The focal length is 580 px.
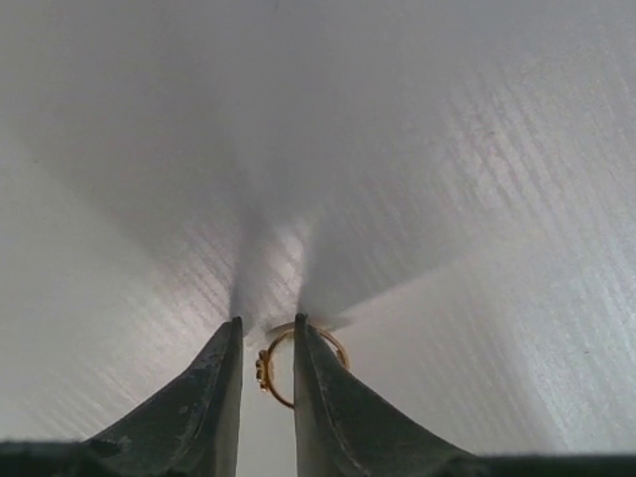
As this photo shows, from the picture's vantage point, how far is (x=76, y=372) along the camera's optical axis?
0.162 metres

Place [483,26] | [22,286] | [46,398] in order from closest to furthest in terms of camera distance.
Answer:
[483,26] < [22,286] < [46,398]

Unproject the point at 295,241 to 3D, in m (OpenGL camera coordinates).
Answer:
(-0.005, -0.001, -0.135)

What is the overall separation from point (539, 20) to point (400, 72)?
0.025 metres

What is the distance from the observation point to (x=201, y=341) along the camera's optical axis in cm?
15.3

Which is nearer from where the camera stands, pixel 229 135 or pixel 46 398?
pixel 229 135

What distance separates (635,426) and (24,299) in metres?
0.170

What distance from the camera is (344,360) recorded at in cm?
15.4

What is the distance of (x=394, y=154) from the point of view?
122 millimetres

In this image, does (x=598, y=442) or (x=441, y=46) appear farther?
(x=598, y=442)

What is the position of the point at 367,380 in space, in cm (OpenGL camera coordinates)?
(1.3, -3.9, -15.9)

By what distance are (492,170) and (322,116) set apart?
3.7 centimetres

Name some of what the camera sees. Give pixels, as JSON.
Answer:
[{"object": "thin gold ring", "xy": [262, 368]}]

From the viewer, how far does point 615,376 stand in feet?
0.507

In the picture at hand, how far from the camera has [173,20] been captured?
0.108 meters

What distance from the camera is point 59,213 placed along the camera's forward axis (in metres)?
0.132

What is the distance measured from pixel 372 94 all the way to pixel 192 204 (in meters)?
0.046

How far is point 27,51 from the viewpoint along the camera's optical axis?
0.112 meters
